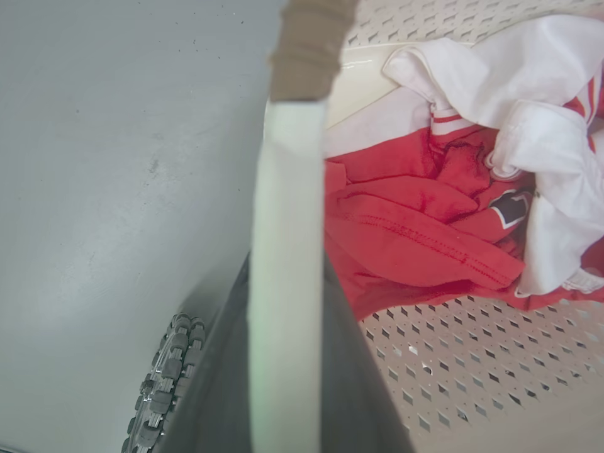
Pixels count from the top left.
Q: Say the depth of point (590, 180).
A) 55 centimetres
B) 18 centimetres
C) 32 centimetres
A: B
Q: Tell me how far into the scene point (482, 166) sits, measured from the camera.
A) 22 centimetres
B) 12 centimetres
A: A
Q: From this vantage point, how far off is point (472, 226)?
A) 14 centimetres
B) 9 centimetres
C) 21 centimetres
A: C
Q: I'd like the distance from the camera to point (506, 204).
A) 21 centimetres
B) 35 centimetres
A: A
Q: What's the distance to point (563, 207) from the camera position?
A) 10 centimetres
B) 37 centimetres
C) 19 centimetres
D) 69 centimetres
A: C
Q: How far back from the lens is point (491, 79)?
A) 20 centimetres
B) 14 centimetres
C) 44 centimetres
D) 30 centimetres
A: A
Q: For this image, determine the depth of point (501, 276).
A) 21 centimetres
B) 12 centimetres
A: A
